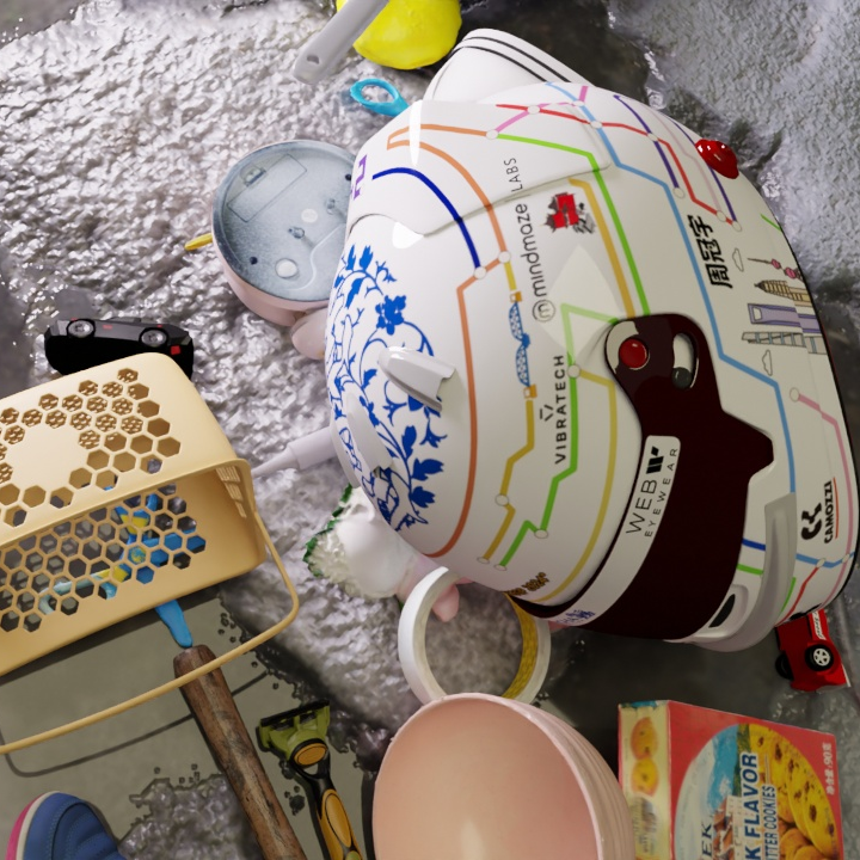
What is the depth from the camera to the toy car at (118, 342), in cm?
68.2
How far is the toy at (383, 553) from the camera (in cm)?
66.0
